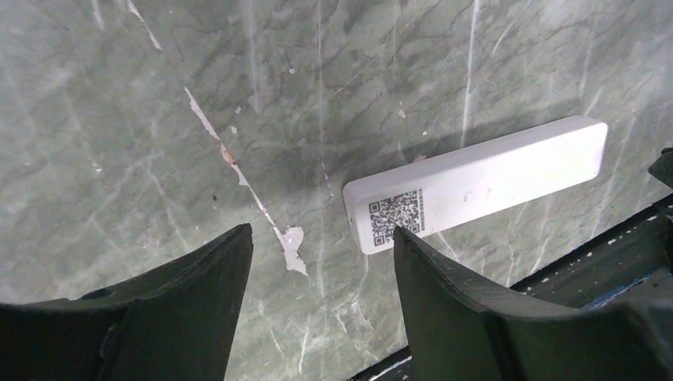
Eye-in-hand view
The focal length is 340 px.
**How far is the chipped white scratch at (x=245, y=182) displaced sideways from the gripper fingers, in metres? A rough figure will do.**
left 0.04 metres

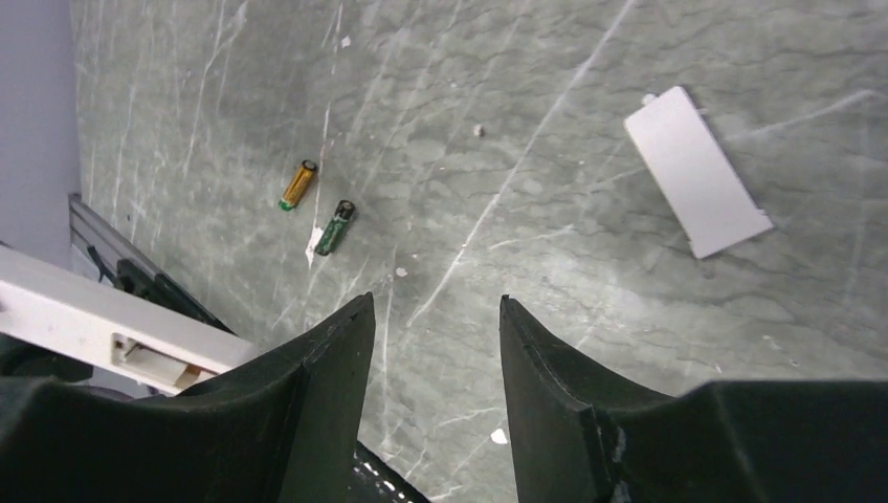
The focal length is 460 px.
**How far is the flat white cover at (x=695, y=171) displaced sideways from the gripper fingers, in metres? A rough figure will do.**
right 0.10 metres

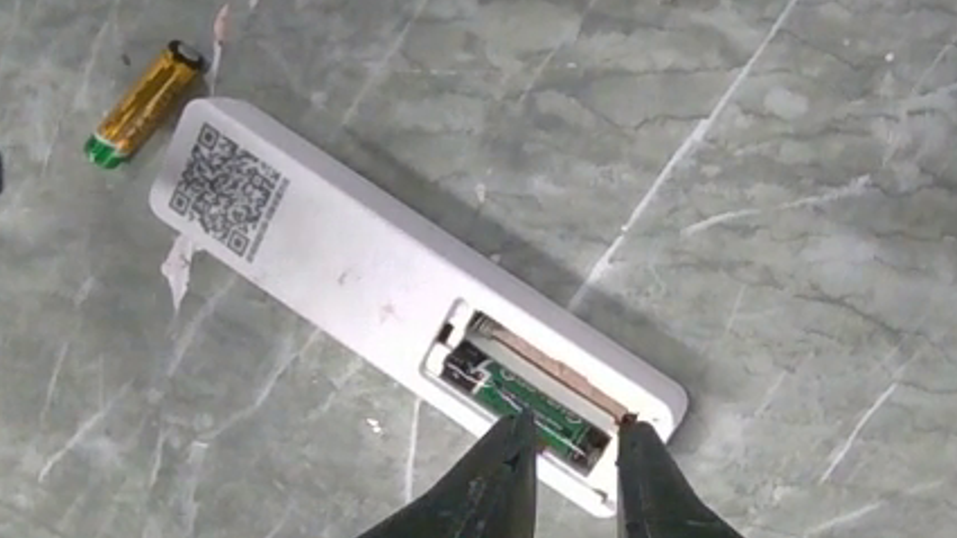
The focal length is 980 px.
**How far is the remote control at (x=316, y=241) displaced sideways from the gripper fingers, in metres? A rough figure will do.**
left 0.07 metres

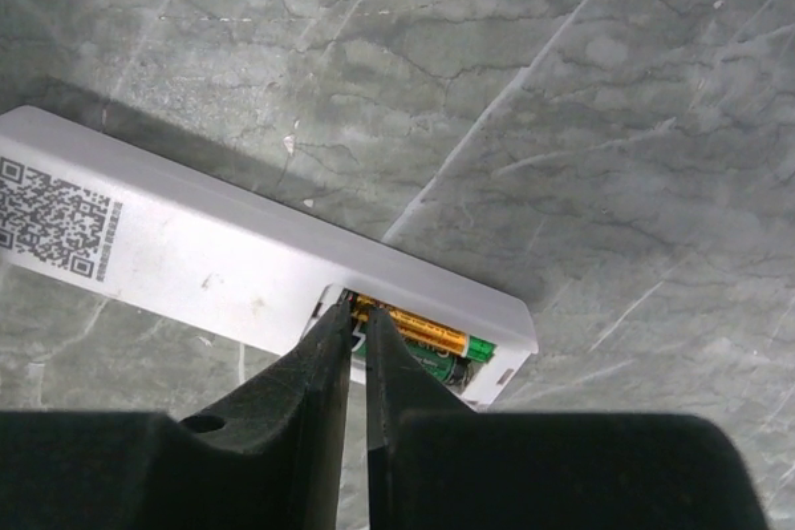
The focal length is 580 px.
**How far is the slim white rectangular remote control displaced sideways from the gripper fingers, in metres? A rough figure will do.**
left 0.04 metres

